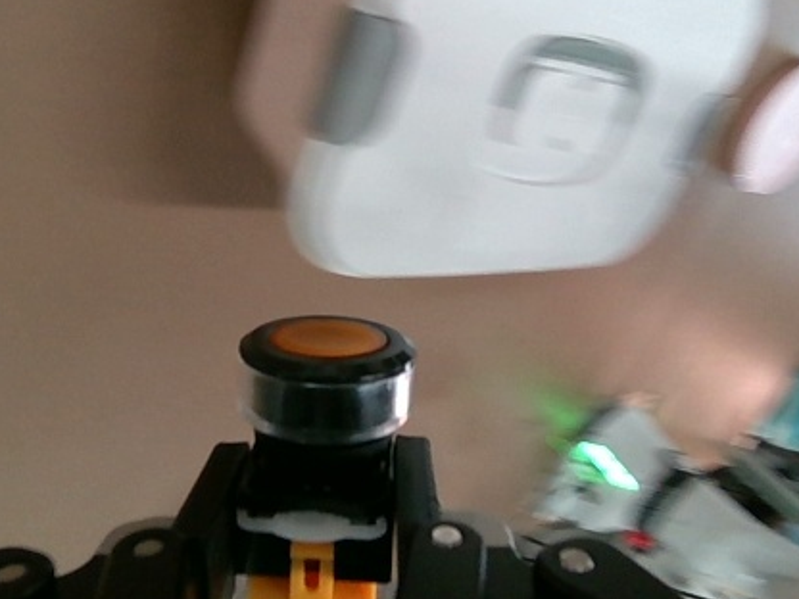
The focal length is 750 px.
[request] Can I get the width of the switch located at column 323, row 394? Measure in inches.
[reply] ~1.3 in
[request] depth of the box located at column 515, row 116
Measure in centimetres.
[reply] ~42.7 cm
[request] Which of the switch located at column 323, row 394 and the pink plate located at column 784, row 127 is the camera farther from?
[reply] the pink plate
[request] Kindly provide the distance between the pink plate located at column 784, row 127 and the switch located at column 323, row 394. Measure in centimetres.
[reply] ~97.3 cm
